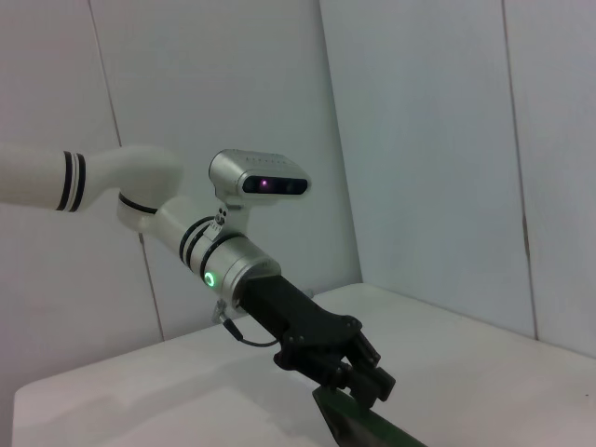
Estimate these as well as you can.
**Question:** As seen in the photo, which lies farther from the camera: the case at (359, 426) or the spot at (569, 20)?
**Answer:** the spot at (569, 20)

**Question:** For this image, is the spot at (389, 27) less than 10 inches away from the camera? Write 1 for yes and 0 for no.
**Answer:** 0

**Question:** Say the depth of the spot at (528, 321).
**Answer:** 70.3 centimetres

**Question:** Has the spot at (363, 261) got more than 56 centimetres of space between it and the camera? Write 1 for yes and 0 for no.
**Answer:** 1

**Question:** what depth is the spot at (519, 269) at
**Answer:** 69.7 centimetres

